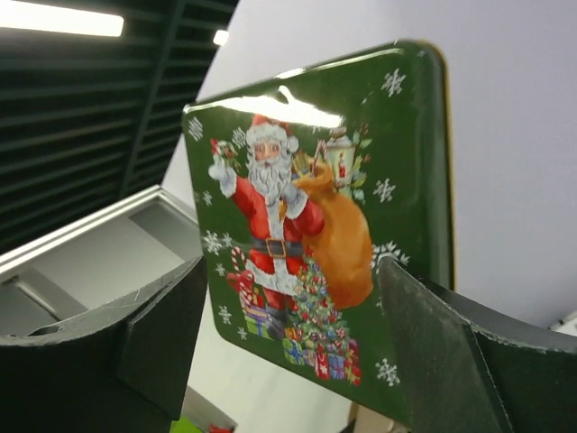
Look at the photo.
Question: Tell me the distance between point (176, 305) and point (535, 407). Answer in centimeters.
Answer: 9.2

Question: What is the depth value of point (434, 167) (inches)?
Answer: 5.3

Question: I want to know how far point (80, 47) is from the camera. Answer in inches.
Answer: 72.3

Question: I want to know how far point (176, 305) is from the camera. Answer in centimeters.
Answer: 10.9

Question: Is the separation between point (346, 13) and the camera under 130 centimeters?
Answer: Yes

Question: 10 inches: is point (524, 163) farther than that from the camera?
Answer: Yes

